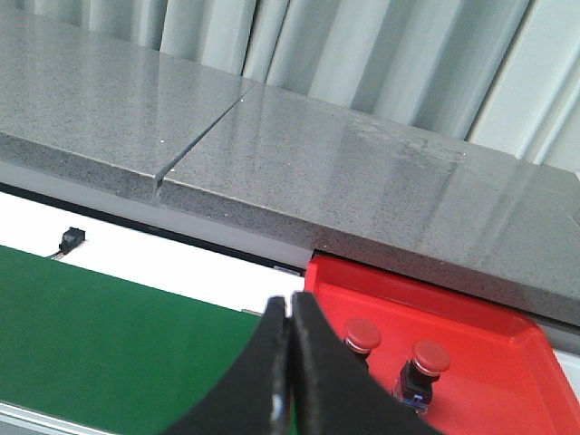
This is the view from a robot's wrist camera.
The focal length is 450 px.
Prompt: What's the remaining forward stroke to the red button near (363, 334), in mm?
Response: Approximately 267 mm.

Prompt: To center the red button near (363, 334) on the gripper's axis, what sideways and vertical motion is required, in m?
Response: Move 0.069 m right and 0.198 m down.

